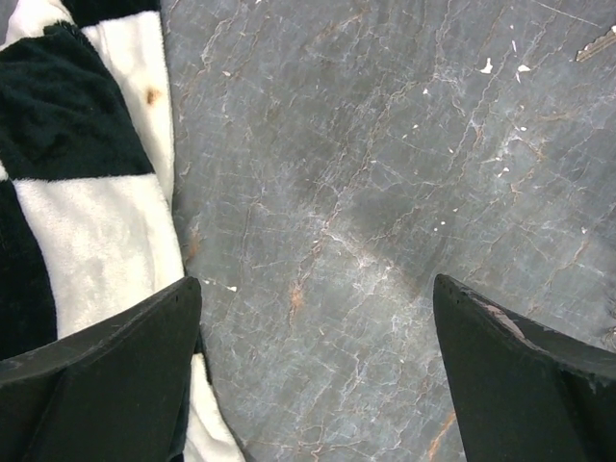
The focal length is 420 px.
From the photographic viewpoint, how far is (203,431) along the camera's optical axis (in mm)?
377

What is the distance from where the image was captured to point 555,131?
0.296 m

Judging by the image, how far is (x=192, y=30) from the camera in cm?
33.1

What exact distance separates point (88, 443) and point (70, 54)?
0.324 meters

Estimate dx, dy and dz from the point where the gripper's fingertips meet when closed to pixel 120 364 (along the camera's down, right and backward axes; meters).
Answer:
(0.010, -0.043, 0.058)

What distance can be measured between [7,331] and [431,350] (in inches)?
11.51

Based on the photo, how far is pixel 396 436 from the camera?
0.362m

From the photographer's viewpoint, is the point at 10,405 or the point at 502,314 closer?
the point at 10,405

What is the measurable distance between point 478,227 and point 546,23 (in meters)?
0.151

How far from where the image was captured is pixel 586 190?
299 mm

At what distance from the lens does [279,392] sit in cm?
37.4

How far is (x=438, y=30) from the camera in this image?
11.76 inches

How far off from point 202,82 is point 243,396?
276 millimetres

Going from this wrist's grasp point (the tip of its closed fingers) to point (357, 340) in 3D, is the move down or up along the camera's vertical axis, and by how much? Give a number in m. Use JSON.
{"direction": "down", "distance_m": 0.074}

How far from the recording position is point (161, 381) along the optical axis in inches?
4.46

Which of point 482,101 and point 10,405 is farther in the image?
point 482,101

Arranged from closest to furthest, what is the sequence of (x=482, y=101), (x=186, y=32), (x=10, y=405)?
1. (x=10, y=405)
2. (x=482, y=101)
3. (x=186, y=32)

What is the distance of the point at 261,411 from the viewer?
38.1cm

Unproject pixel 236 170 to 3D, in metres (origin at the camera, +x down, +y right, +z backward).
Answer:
(-0.050, -0.059, -0.345)

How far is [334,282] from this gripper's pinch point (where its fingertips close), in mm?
200

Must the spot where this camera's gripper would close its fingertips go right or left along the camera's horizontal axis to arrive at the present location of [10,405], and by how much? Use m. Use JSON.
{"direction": "left", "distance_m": 0.045}

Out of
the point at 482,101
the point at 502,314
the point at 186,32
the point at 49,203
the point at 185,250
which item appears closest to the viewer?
the point at 502,314

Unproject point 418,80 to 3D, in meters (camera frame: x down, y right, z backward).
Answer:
(-0.112, 0.082, -0.307)

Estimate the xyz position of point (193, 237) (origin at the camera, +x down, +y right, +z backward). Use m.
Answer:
(0.005, -0.098, -0.363)

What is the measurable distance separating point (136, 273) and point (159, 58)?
0.170 m

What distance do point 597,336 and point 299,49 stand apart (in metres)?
0.321

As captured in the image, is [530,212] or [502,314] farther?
[530,212]
